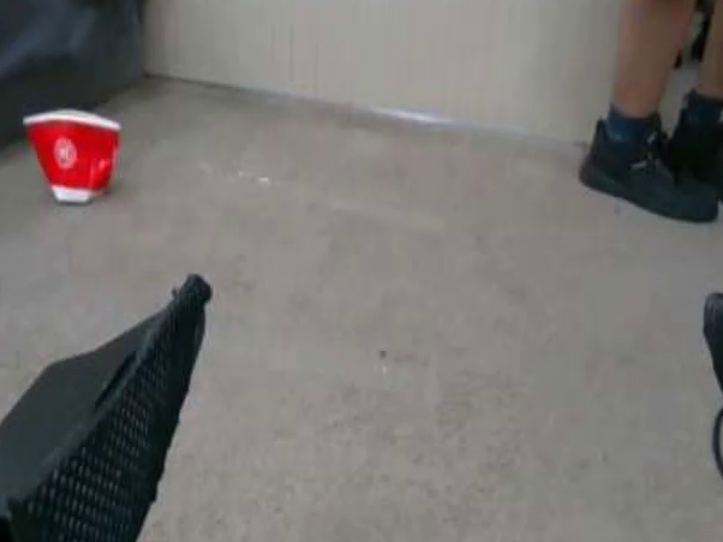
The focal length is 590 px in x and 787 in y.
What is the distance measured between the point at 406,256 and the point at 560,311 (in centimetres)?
24.5

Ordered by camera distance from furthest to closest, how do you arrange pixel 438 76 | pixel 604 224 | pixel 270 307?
pixel 438 76 > pixel 604 224 > pixel 270 307

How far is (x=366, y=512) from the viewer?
0.53 meters

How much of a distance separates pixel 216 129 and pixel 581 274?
2.707 feet

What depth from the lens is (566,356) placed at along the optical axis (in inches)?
28.54

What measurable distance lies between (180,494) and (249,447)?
7.6 centimetres

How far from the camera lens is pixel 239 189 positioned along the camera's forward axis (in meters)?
1.09

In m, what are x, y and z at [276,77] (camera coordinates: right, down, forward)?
(-0.209, -0.360, 1.518)

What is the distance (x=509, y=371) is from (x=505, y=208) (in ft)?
1.38

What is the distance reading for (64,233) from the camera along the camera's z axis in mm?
947

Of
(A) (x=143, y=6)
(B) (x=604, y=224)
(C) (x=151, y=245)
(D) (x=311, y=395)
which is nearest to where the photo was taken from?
(D) (x=311, y=395)

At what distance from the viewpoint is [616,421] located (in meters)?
0.63

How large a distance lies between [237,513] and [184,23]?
48.74 inches

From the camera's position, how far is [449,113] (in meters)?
1.42

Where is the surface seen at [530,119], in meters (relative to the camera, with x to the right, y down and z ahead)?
(0.396, -0.265, 1.367)

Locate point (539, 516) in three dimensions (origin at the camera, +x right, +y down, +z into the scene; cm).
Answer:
(16.7, 17.3, 52.8)

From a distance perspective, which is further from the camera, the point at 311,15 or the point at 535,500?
the point at 311,15

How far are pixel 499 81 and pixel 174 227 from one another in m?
0.78

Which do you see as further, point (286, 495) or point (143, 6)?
point (143, 6)

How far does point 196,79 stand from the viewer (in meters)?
1.58

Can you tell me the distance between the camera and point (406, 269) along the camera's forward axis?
34.92 inches

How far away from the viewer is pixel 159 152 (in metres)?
1.22

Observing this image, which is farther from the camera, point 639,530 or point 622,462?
point 622,462
